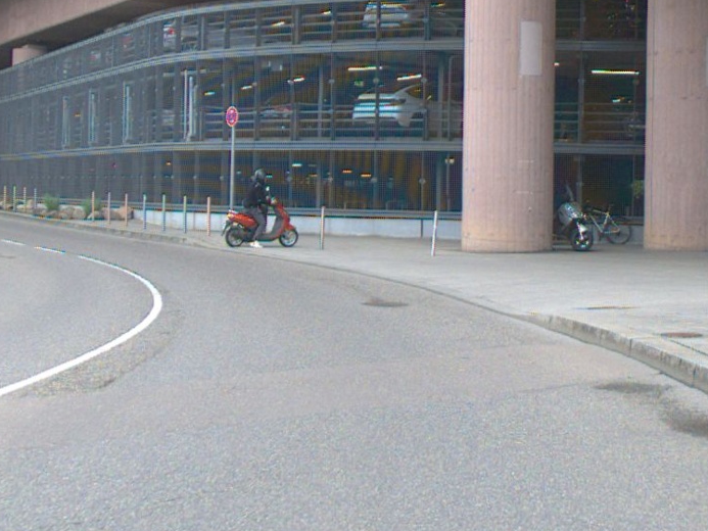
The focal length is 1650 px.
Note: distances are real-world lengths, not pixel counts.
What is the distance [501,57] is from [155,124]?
19.4m

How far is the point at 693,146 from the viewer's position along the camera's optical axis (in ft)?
122

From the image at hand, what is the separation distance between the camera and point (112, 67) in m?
57.7

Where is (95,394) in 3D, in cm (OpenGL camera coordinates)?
(-178, -85, -1155)

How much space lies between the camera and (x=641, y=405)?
11.5 metres

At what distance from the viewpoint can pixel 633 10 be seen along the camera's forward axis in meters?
43.2

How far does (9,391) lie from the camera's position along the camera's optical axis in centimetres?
1165

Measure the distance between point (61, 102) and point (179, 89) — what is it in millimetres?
16357

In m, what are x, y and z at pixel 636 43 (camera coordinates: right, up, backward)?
(7.49, 5.59, -43.25)

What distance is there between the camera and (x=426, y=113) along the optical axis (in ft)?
146

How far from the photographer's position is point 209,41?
179 feet

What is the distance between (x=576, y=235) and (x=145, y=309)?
17440 mm

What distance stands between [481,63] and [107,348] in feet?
71.1

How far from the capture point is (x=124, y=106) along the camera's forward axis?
56566 millimetres

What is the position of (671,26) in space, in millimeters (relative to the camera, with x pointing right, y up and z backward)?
(7278, 5230, -37308)

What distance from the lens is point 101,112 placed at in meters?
59.2
